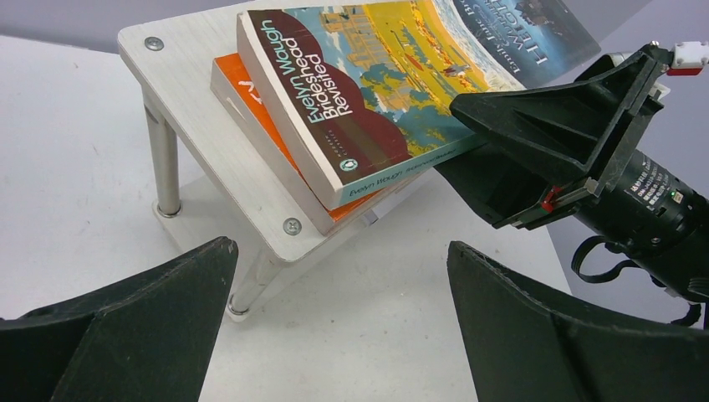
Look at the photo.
depth of the point at (140, 368): 0.084m
the point at (366, 300) distance from viewpoint: 0.608m
the point at (501, 281)/the point at (448, 39) farther from lens: The point at (448, 39)
the point at (658, 216) depth from viewpoint: 0.217m
the point at (448, 39) → the point at (460, 283) length: 0.239m
